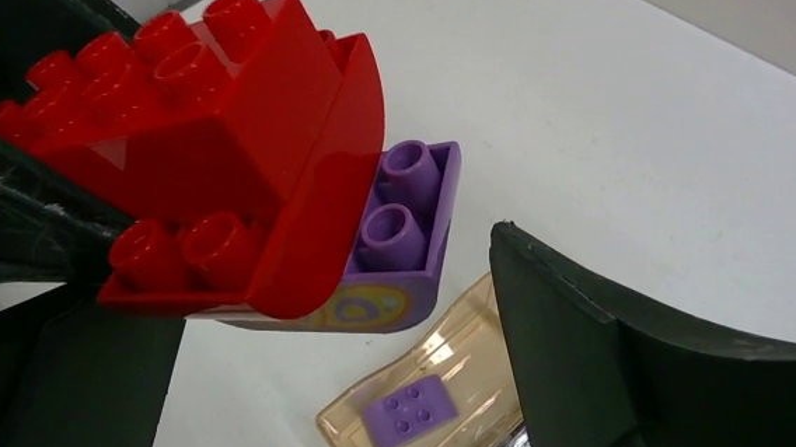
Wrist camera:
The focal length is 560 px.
Compared with the tan tray at <463, 351>, the jaws are further to the left in the image.
The vertical direction in the picture that takes the red lego at <229, 128> to the tan tray at <463, 351> is down.
Judged by distance to the camera, the red lego at <229, 128> versus the purple lego at <416, 408> is closer.
Sideways direction for the purple lego at <416, 408> to reach alignment with the gripper, in image terms: left.
Since the red lego at <229, 128> won't move, the purple lego at <416, 408> must go to the left in the image to meet it.
